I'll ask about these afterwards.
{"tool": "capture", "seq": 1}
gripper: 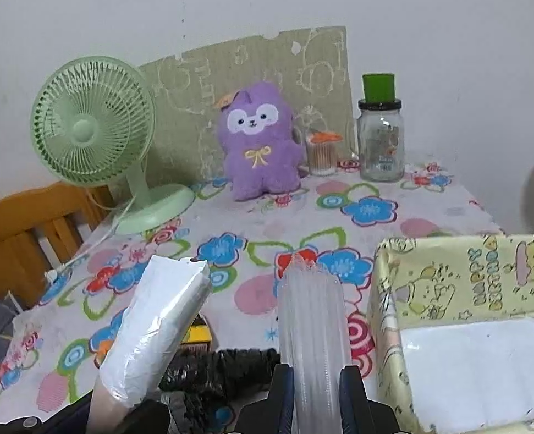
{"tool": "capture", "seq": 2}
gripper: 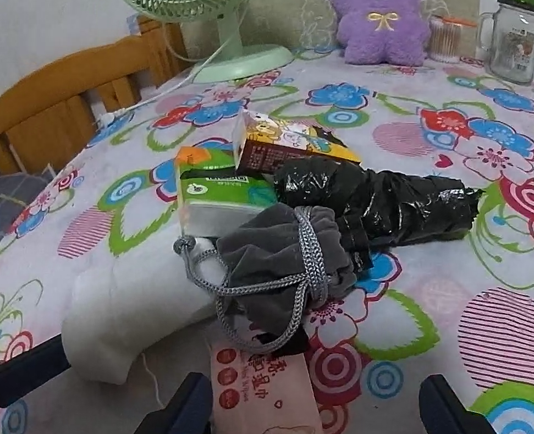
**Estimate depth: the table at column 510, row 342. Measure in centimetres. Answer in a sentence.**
The table at column 510, row 342 sits 11.5 cm from the camera.

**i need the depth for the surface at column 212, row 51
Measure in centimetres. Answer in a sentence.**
The surface at column 212, row 51 sits 64.5 cm from the camera.

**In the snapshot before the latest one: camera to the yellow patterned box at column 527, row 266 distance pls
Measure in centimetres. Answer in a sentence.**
The yellow patterned box at column 527, row 266 appears at a camera distance of 21.2 cm.

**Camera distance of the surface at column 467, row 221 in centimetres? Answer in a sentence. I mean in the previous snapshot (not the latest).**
The range from the camera to the surface at column 467, row 221 is 41.9 cm.

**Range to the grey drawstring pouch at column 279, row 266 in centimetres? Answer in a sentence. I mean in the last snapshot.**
The camera sees the grey drawstring pouch at column 279, row 266 at a depth of 13.6 cm.

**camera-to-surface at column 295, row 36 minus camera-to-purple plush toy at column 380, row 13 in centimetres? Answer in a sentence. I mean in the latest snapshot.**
The depth gap between the purple plush toy at column 380, row 13 and the farther surface at column 295, row 36 is 17.5 cm.

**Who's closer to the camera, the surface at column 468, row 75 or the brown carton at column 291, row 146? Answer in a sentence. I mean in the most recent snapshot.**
Of the surface at column 468, row 75 and the brown carton at column 291, row 146, nearest the camera position is the brown carton at column 291, row 146.

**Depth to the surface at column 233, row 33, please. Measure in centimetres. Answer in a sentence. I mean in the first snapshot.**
The distance between the lens and the surface at column 233, row 33 is 59.7 cm.

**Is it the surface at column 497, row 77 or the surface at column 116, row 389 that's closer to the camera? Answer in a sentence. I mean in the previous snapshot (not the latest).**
Comparing the surface at column 497, row 77 and the surface at column 116, row 389, the smaller distance from the camera belongs to the surface at column 116, row 389.

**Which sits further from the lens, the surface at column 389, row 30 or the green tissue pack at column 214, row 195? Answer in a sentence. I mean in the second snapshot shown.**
Between the green tissue pack at column 214, row 195 and the surface at column 389, row 30, the more distant from the lens is the surface at column 389, row 30.

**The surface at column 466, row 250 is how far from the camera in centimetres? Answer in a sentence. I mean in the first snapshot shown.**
The distance between the lens and the surface at column 466, row 250 is 21.8 cm.

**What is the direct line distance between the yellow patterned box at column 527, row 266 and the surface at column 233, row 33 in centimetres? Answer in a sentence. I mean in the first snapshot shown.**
The distance from the yellow patterned box at column 527, row 266 to the surface at column 233, row 33 is 62.0 cm.

